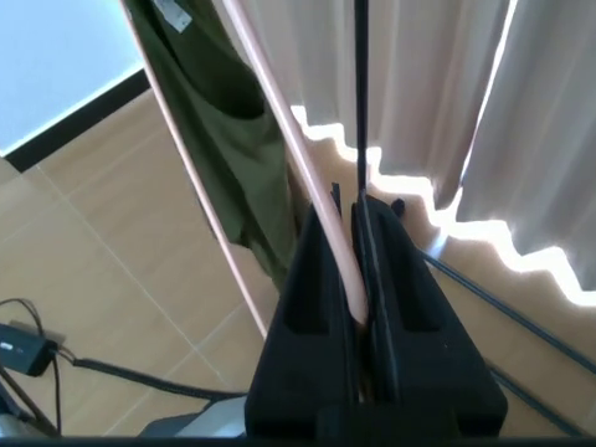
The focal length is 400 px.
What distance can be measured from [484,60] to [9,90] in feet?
5.24

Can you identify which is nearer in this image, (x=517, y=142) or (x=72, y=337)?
(x=517, y=142)

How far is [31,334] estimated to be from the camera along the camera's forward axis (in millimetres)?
1176

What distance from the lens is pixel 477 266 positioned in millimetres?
1120

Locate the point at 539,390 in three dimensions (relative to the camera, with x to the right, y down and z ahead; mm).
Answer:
(577, 398, 917)

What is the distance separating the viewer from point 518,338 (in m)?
0.99

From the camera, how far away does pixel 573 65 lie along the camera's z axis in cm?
65.6

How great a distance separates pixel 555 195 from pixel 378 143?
51.3 cm

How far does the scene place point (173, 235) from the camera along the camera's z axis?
1.33 metres

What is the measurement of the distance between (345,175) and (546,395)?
84.8 centimetres

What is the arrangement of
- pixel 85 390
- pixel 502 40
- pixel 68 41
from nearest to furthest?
1. pixel 502 40
2. pixel 85 390
3. pixel 68 41

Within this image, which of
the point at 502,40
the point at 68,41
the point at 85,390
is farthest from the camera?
the point at 68,41

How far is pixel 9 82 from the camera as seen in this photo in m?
1.49

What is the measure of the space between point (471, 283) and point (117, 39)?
162.5 cm

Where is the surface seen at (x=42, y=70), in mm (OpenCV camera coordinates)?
(-945, -571, 1543)

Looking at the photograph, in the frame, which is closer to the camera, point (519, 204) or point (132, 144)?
point (519, 204)

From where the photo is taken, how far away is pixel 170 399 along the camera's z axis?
1.05 meters

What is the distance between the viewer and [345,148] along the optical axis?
55.46 inches

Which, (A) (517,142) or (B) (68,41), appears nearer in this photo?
(A) (517,142)

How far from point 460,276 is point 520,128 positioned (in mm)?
441

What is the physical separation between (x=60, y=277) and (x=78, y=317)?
17.4 centimetres

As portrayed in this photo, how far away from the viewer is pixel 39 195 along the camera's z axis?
1527 millimetres

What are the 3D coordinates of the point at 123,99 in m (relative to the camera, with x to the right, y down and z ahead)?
(-0.745, -0.532, 1.776)
